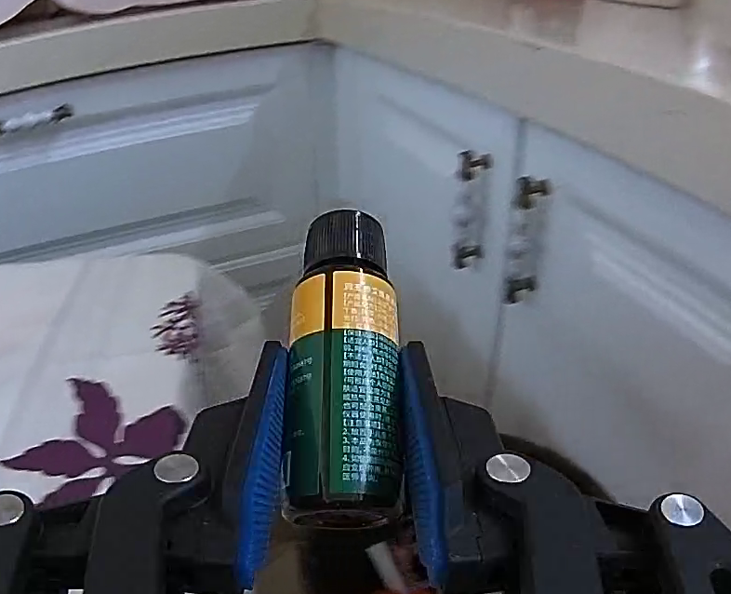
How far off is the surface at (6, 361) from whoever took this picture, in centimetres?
It's roughly 35.6 cm from the lens.

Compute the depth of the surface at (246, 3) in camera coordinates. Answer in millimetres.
Approximately 652 mm.

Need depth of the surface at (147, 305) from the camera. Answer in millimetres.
Somewhere near 419 mm.

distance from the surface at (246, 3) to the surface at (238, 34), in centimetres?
Straight line: 4.3 cm.

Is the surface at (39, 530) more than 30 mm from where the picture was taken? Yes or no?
Yes.

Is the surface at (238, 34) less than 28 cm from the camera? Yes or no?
No.

